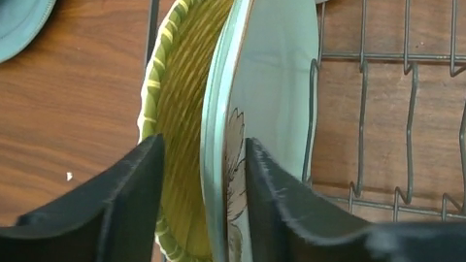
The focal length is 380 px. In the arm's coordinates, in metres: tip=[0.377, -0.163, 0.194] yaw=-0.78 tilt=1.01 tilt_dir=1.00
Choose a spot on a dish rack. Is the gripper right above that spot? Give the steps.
Dish rack: at (453, 208)
Where the gripper would land: (279, 141)
Error right in the picture ≈ 0.127 m
Error up in the picture ≈ -0.049 m
Picture right, in the arm's axes = (cos(yaw), sin(yaw)) = (cos(-0.78), sin(-0.78)) = (0.711, -0.703)
Picture up, in the arm's axes = (-sin(yaw), cos(yaw)) = (0.703, 0.711)
Move = error right · picture right + error up · picture up = 0.127 · (0.711, -0.703) + (-0.049) · (0.703, 0.711) = (0.056, -0.124) m
Goal = tip + move = (0.377, -0.163) + (0.056, -0.124) = (0.433, -0.287) m
Distance to move = √(0.056² + (-0.124)²) = 0.136 m
Lined up (within 0.02 m)? 0.136 ≥ 0.02, so no
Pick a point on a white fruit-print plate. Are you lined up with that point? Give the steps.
White fruit-print plate: at (261, 94)
Where the gripper would land: (279, 141)
Error right in the picture ≈ 0.012 m (as if seen from straight overhead; perspective puts the point's pixel left of the landing spot)
Error up in the picture ≈ 0.026 m
Picture right, in the arm's axes = (cos(yaw), sin(yaw)) = (cos(-0.78), sin(-0.78)) = (0.711, -0.703)
Picture up, in the arm's axes = (-sin(yaw), cos(yaw)) = (0.703, 0.711)
Move = error right · picture right + error up · picture up = 0.012 · (0.711, -0.703) + 0.026 · (0.703, 0.711) = (0.027, 0.010) m
Goal = tip + move = (0.377, -0.163) + (0.027, 0.010) = (0.404, -0.153) m
Distance to move = √(0.027² + 0.010²) = 0.029 m
Lined up (within 0.02 m)? 0.029 ≥ 0.02, so no
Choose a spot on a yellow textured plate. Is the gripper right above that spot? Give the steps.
Yellow textured plate: at (177, 70)
Where the gripper would land: (279, 141)
Error right in the picture ≈ -0.020 m
Error up in the picture ≈ 0.034 m
Picture right, in the arm's axes = (cos(yaw), sin(yaw)) = (cos(-0.78), sin(-0.78)) = (0.711, -0.703)
Picture up, in the arm's axes = (-sin(yaw), cos(yaw)) = (0.703, 0.711)
Move = error right · picture right + error up · picture up = -0.020 · (0.711, -0.703) + 0.034 · (0.703, 0.711) = (0.010, 0.038) m
Goal = tip + move = (0.377, -0.163) + (0.010, 0.038) = (0.387, -0.125) m
Distance to move = √(0.010² + 0.038²) = 0.039 m
Lined up (within 0.02 m)? 0.039 ≥ 0.02, so no
